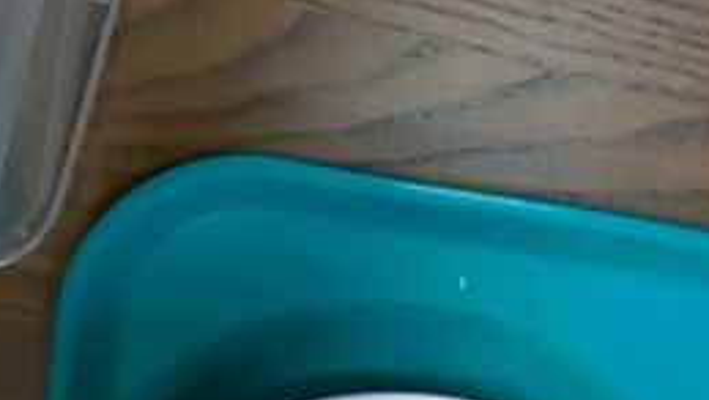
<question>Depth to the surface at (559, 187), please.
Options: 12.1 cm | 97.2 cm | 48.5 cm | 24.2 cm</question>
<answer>24.2 cm</answer>
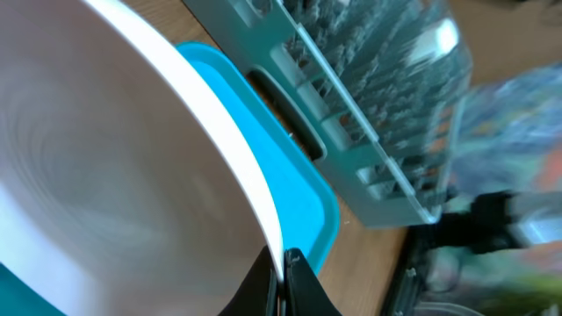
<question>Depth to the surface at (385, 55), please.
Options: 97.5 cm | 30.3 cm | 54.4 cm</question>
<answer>54.4 cm</answer>
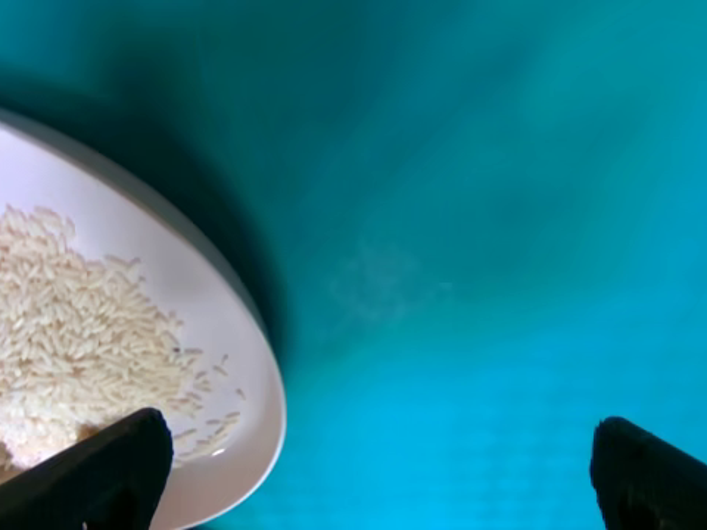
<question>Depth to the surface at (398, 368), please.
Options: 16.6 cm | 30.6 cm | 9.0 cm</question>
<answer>16.6 cm</answer>
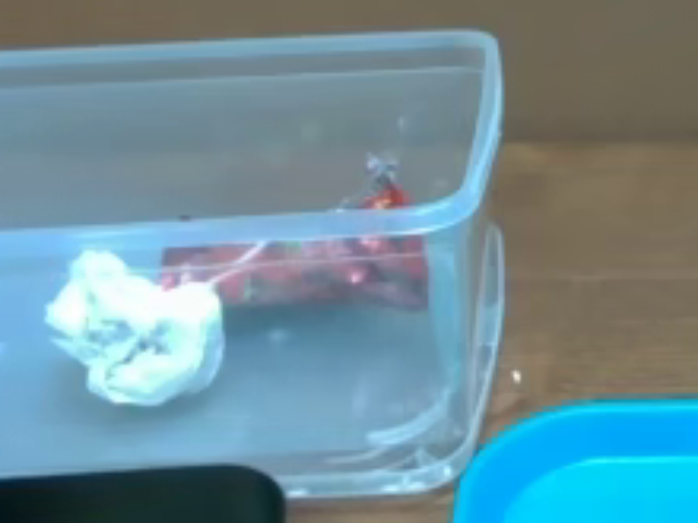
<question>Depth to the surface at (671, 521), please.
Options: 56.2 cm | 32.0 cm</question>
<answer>32.0 cm</answer>
